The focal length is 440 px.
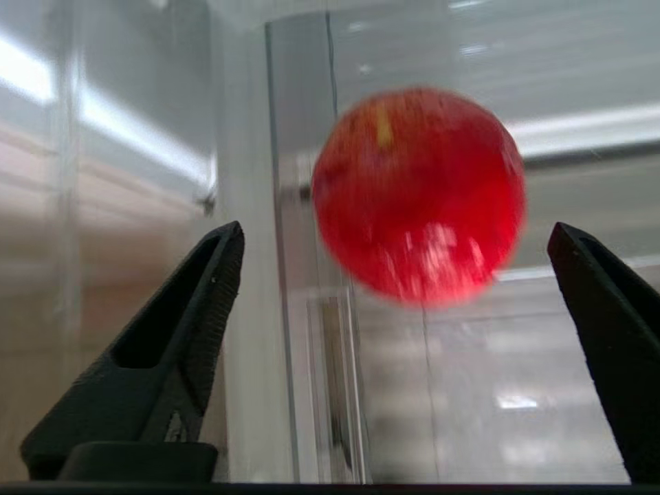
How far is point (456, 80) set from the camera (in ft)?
0.772

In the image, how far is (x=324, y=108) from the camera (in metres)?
0.238

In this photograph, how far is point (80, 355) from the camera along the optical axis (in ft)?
3.882

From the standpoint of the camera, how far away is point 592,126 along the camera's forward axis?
0.812 ft
